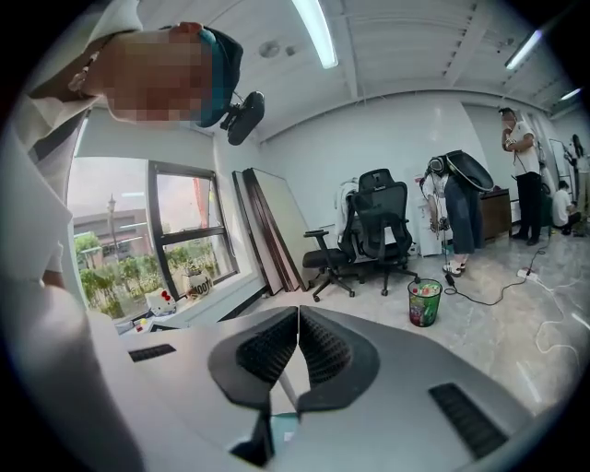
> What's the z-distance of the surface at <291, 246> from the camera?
approximately 195.0 cm
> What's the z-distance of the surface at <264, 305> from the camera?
approximately 163.6 cm
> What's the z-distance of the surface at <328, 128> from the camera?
approximately 224.0 cm
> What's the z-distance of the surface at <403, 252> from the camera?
approximately 115.1 cm
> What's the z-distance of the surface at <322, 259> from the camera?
approximately 147.5 cm
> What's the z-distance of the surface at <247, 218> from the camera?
approximately 190.5 cm
